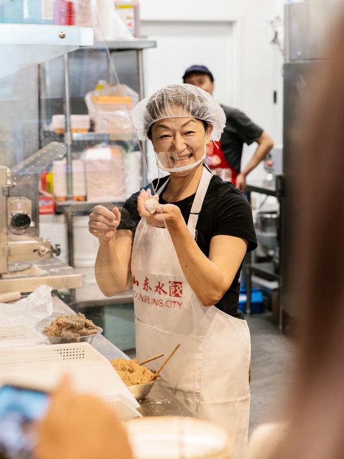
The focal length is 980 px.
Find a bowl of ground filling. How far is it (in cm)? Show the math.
Pixel: (71, 330)
Opposite edges: (42, 332), (101, 328)
Size in the image = √((101 - 42)² + (332 - 328)²) = 59 px
Actual size ≈ 16.0 cm
Depth = focal length × actual size / size in the image = 980 × 16.0 / 59 = 265.8 cm
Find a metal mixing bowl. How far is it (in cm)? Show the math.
Pixel: (72, 339)
Opposite edges: (48, 340), (102, 332)
Size in the image = √((102 - 48)² + (340 - 332)²) = 55 px
Actual size ≈ 14.2 cm
Depth = focal length × actual size / size in the image = 980 × 14.2 / 55 = 253.0 cm
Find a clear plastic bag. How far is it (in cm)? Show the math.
Pixel: (112, 110)
Opposite edges: (102, 82), (125, 141)
Size in the image = √((125 - 102)² + (141 - 82)²) = 63 px
Actual size ≈ 29.3 cm
Depth = focal length × actual size / size in the image = 980 × 29.3 / 63 = 455.8 cm
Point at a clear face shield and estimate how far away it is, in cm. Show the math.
Pixel: (179, 160)
Opposite edges: (156, 162), (205, 157)
Size in the image = √((205 - 156)² + (162 - 157)²) = 49 px
Actual size ≈ 13.8 cm
Depth = focal length × actual size / size in the image = 980 × 13.8 / 49 = 276.0 cm
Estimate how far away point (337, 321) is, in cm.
152.8
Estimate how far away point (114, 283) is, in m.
2.751
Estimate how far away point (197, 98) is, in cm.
284.1
